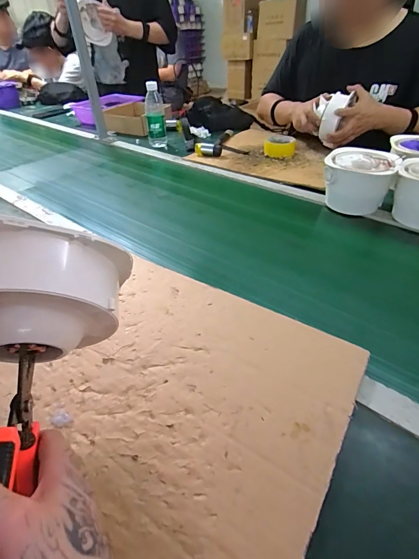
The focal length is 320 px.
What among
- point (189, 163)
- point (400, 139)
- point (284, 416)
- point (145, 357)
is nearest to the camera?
point (284, 416)

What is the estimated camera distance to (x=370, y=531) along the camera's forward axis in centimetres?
25.7

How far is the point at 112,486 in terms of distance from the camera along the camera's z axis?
0.283 m

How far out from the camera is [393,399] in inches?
13.63

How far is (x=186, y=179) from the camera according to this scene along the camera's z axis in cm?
87.9

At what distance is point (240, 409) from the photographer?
0.333 m

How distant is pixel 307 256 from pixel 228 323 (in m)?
0.249

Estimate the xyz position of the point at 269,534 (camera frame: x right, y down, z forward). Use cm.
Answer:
(4.8, 20.2, 25.4)

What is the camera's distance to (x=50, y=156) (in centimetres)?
106.1

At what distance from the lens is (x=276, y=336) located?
40.2 cm

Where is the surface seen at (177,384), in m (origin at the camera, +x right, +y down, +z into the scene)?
(-0.036, 0.118, 0.360)

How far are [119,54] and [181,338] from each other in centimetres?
154.7

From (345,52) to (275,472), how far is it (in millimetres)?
1133

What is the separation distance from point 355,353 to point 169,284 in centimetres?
27.3

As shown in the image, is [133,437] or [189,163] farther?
[189,163]

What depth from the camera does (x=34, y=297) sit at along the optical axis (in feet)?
0.675

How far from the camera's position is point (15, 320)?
0.224 meters

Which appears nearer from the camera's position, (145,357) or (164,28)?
(145,357)

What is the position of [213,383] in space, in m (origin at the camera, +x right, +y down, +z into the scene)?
(0.005, 0.116, 0.359)

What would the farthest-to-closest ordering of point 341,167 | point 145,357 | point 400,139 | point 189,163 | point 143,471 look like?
point 189,163, point 400,139, point 341,167, point 145,357, point 143,471

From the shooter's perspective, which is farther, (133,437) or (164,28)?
(164,28)

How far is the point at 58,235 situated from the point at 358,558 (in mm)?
331

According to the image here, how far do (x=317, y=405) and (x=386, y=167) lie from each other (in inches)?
20.17
